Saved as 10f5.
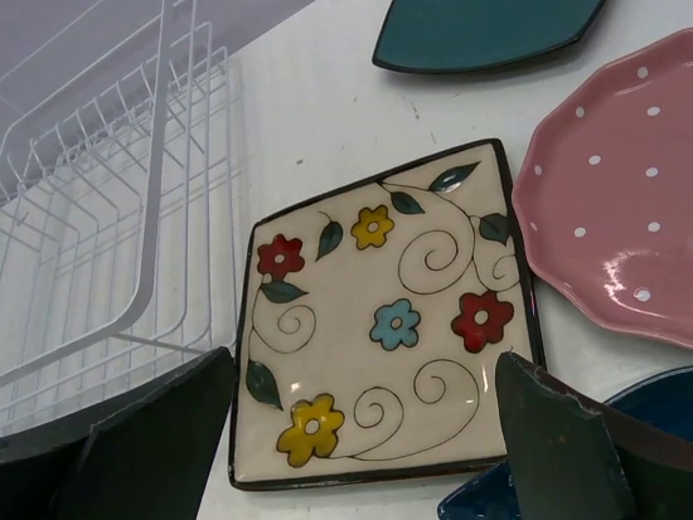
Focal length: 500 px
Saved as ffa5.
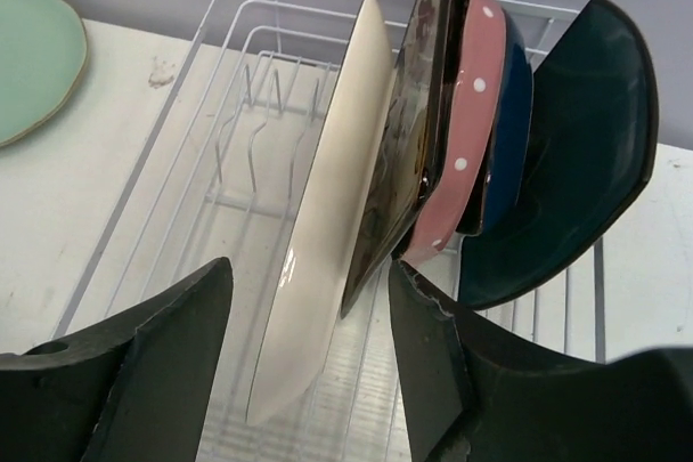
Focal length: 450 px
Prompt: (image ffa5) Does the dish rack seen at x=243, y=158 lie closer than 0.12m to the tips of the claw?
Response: No

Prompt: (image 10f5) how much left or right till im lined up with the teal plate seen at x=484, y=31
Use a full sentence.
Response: The sideways correction needed to align the end effector with the teal plate seen at x=484, y=31 is 0.081m to the right.

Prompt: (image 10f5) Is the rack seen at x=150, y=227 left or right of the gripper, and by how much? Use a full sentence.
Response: The lateral move that lines the hand up with the rack seen at x=150, y=227 is 0.142m to the left.

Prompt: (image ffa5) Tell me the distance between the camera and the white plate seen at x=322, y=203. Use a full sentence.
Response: The white plate seen at x=322, y=203 appears at a camera distance of 0.224m.

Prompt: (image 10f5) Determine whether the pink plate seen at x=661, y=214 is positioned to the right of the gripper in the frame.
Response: Yes

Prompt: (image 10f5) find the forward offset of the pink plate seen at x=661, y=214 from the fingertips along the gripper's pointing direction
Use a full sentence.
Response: The along-axis distance from the fingertips to the pink plate seen at x=661, y=214 works out to 0.128m.

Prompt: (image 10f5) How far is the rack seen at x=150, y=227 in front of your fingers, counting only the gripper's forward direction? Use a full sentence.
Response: The rack seen at x=150, y=227 lies ahead of the gripper tips, along the gripper axis, by 0.154m.

